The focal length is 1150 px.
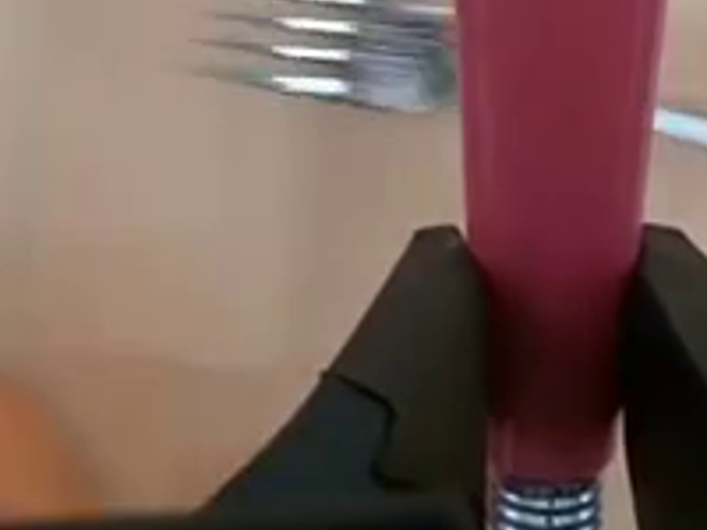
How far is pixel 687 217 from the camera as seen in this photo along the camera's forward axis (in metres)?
0.26

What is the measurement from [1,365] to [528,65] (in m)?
0.24

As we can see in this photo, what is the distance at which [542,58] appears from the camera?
8.0cm

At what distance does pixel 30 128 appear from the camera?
0.28 metres

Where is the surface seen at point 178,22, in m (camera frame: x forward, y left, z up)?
(0.269, 0.041, 0.058)

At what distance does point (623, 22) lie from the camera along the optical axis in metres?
0.08

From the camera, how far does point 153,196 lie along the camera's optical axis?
28.0cm

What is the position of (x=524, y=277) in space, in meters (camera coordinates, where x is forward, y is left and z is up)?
(0.092, -0.014, -0.001)

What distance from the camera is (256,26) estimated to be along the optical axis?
26.6cm

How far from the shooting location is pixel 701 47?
250 millimetres

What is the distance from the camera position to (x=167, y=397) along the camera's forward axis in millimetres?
292

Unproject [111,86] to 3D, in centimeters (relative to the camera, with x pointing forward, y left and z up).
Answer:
(27.5, 5.7, 4.3)

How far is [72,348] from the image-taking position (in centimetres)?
29.3

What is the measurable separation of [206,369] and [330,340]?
1.25 inches
